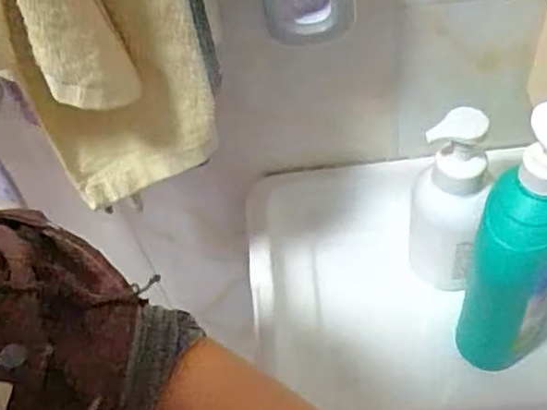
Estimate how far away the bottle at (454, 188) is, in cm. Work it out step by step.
Edge pixels: (470, 107), (428, 283)
Real size ≈ 16.3 cm
Apparent size = √((470 − 428)² + (283 − 107)²) = 181 px
Focal length ≈ 650 px
Distance from the camera = focal length × real size / apparent size = 650 × 16.3 / 181 = 58.5 cm
